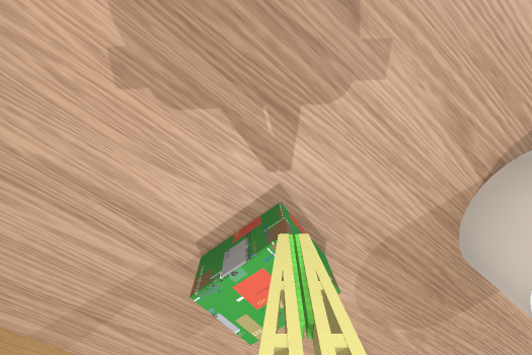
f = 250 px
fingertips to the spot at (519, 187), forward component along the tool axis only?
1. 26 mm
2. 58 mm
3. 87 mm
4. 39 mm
4
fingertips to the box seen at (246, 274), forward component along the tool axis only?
11 mm
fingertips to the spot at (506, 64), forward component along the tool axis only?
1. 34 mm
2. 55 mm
2
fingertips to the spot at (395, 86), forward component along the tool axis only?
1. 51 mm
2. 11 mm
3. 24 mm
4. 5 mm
1
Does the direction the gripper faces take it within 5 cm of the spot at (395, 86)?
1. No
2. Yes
1
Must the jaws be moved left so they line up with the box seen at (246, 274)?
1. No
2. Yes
2
